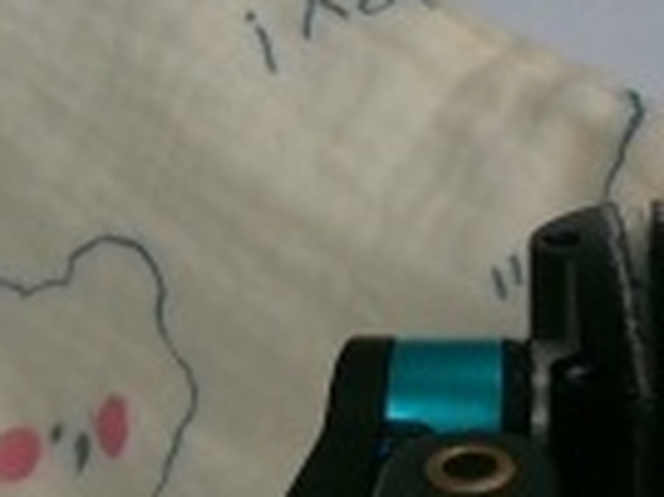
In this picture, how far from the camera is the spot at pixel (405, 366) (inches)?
about 3.2 inches
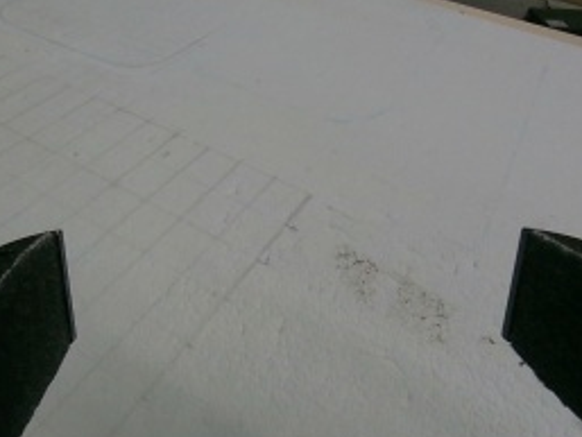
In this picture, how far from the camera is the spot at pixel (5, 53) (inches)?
about 11.4 inches
